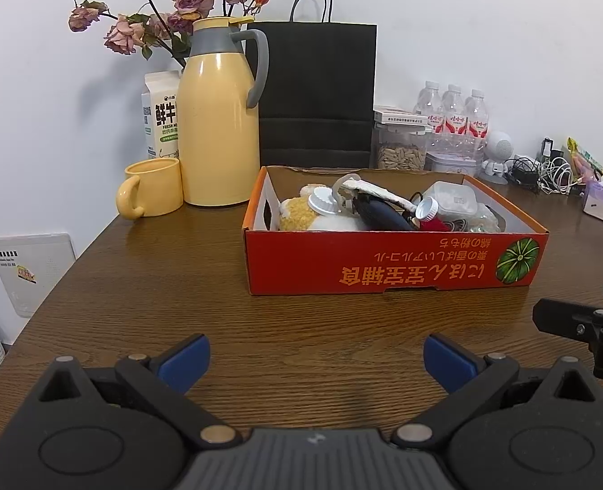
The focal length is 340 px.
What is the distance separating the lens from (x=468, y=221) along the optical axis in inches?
14.64

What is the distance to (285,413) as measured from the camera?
20.9 centimetres

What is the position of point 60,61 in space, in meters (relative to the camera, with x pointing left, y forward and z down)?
(0.634, 0.607, -0.478)

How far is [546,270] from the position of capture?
36.9cm

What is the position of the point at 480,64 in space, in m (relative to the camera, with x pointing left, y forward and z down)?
(-0.448, 0.676, -0.464)

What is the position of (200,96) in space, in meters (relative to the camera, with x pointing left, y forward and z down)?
(0.157, 0.464, -0.227)

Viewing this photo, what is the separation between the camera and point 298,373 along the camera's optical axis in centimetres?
24.2

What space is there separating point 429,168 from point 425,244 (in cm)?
46.2

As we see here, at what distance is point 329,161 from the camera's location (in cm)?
66.8

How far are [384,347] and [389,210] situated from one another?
0.503ft

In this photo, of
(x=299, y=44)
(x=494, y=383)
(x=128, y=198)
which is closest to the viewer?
(x=494, y=383)

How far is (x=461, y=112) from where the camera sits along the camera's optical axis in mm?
709

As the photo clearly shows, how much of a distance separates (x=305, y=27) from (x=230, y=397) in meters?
0.633

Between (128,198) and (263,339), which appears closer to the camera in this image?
(263,339)

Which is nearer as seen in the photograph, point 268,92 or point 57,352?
point 57,352

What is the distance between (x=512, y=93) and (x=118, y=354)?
99.1 centimetres

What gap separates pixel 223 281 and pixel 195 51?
0.373 m

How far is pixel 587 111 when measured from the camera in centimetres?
70.9

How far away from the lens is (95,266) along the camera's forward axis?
0.377 meters

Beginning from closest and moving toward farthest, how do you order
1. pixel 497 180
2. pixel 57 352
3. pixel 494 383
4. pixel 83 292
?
pixel 494 383 → pixel 57 352 → pixel 83 292 → pixel 497 180

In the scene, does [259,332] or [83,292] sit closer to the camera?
[259,332]

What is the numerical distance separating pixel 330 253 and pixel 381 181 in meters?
0.252

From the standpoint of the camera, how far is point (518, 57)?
65.8cm
